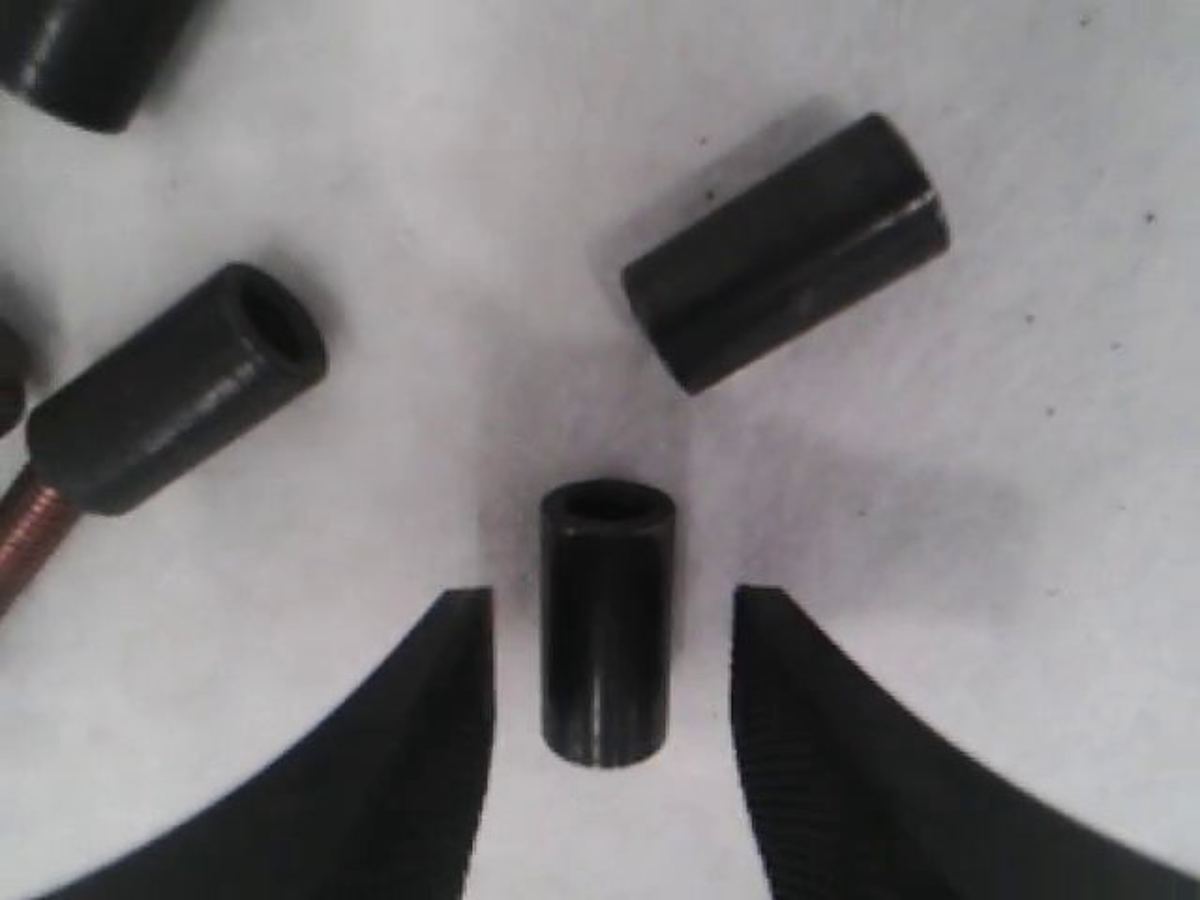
Going straight from the small black tube-shaped sleeve @ column 610, row 647 to the copper bolt @ column 23, row 544 covers 8 centimetres.
